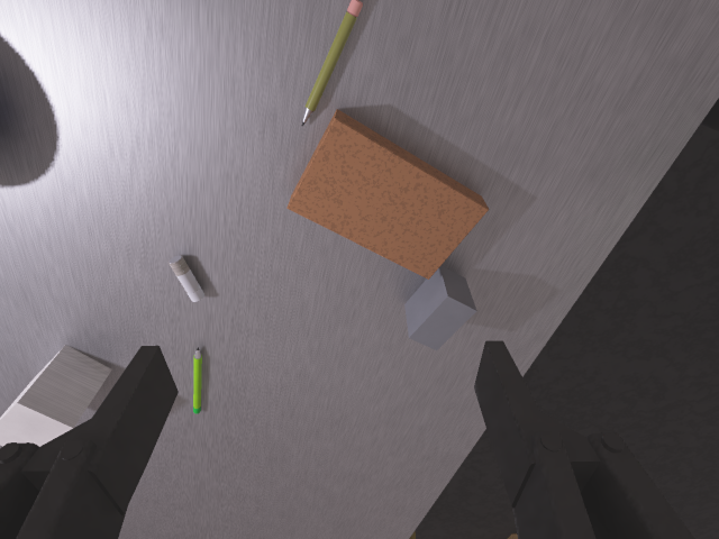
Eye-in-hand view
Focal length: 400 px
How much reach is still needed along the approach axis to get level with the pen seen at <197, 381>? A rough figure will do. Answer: 24 centimetres.
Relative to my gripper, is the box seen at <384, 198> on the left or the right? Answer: Right.
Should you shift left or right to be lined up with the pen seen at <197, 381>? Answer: Left.
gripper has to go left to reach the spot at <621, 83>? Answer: No.
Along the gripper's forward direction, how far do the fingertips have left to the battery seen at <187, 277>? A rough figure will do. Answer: 23 centimetres.
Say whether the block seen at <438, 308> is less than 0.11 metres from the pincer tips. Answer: No.
